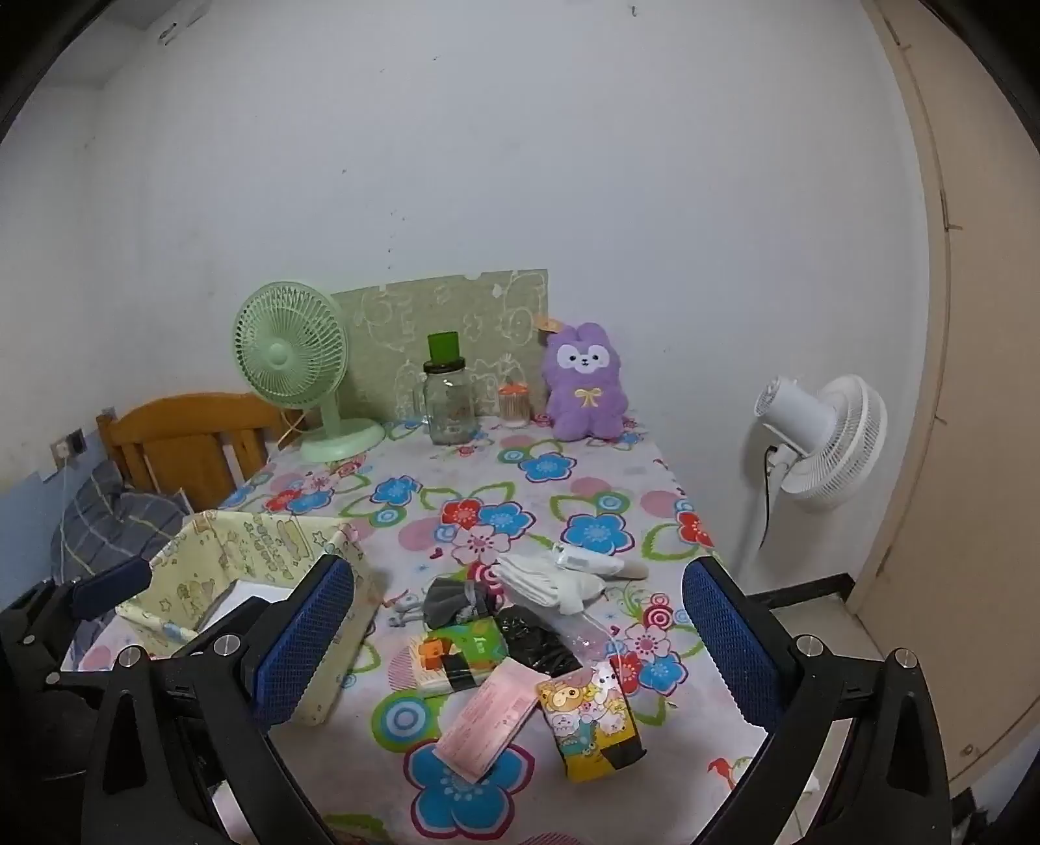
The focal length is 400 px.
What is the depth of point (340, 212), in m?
0.647
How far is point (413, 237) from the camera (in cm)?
67.2
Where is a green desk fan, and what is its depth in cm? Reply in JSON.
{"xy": [290, 329], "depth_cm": 52.1}
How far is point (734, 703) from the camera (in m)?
0.216
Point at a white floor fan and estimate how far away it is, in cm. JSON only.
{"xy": [832, 432], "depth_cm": 57.0}
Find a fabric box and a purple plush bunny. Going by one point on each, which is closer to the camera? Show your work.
Fabric box: pixel (218, 550), depth ~ 33.0 cm
Purple plush bunny: pixel (583, 364), depth ~ 66.0 cm
Comparison: 33.0 < 66.0
Closer: fabric box
